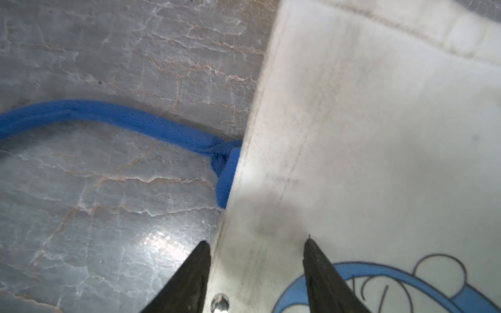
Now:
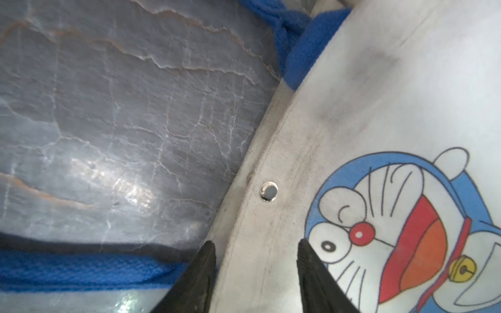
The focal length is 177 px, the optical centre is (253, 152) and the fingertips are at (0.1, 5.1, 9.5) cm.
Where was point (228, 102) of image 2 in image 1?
[203, 232]
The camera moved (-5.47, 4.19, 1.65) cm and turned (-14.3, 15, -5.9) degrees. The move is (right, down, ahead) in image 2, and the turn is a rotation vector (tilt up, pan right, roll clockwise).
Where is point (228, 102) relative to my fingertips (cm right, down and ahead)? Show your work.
Same point in image 1: (203, 232)
Lens distortion: small
Without the rotation = (203, 232) rotated by (14.3, -15, 5.9) degrees = (147, 181)
Parallax in x = 147 − 228 = -81 px
Pixels from centre = 147 − 253 = -106 px
Depth = (focal length × move right − pixels from centre × move ahead) ÷ parallax = (177 × (-5.47) − (-106) × 1.65) ÷ (-81) = (-968.19 − (-174.9)) ÷ (-81) = -793.29 ÷ (-81) = 9.8 cm
Right of the camera ≈ -1.4 cm
Down from the camera ≈ -2.6 cm
From the fingertips = (right, down, depth) − fingertips = (-1.4, -2.6, 9.8) − (0.1, 5.1, 9.5) = (-1.5, -7.7, 0.3) cm
Between the fingers? no
